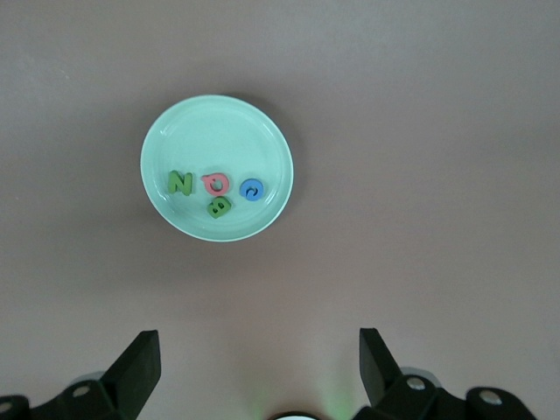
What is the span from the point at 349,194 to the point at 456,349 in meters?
0.363

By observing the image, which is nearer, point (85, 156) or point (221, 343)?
point (85, 156)

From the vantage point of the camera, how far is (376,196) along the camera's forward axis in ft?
1.584

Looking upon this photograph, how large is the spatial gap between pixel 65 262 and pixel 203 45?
390 mm

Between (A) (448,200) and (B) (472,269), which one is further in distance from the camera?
(B) (472,269)

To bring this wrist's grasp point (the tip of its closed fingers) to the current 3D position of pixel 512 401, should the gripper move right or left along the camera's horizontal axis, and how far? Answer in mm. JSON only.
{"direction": "right", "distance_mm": 74}

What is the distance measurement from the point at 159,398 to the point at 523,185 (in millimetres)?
720

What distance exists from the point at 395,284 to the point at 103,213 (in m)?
0.461

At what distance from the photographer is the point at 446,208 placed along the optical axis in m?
0.490

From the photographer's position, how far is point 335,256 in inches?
20.53

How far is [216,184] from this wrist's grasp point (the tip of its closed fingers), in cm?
33.0

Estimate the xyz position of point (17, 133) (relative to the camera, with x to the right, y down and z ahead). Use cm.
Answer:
(-35.0, -10.4, 44.5)

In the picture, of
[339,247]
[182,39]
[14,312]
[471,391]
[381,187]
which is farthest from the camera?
[14,312]

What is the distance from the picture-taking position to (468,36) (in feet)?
1.317

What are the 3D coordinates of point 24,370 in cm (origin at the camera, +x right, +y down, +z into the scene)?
(-46.9, 29.1, 61.3)

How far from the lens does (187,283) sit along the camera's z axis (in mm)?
540

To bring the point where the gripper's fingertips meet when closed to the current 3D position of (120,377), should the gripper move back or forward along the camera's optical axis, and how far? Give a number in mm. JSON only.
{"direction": "back", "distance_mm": 51}

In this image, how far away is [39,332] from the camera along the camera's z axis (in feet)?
1.897

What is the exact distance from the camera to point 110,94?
427 millimetres

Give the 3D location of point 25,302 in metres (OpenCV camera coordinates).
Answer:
(-0.423, 0.150, 0.554)

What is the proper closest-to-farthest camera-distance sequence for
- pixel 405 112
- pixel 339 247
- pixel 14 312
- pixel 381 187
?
1. pixel 405 112
2. pixel 381 187
3. pixel 339 247
4. pixel 14 312

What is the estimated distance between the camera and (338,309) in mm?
561

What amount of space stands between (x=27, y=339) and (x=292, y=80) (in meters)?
0.620

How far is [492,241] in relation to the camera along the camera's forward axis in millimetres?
512

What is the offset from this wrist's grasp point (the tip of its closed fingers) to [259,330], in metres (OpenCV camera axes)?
(-0.028, 0.144, 0.414)

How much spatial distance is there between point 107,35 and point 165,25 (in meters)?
0.072

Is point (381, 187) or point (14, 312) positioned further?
point (14, 312)
